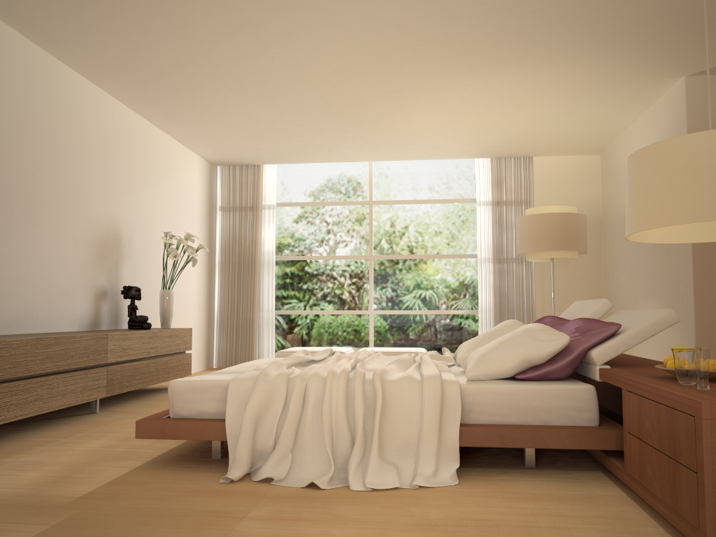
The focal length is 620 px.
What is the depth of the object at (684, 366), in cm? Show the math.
Opposite edges: (683, 348), (687, 385)
Actual size ≈ 15.0 cm
Apparent size = √((687 - 683)² + (385 - 348)²) = 37 px
Depth = focal length × actual size / apparent size = 620 × 15.0 / 37 = 251.4 cm
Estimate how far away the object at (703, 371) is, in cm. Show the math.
Opposite edges: (701, 347), (704, 390)
Actual size ≈ 16.0 cm
Apparent size = √((704 - 701)² + (390 - 347)²) = 43 px
Depth = focal length × actual size / apparent size = 620 × 16.0 / 43 = 230.7 cm
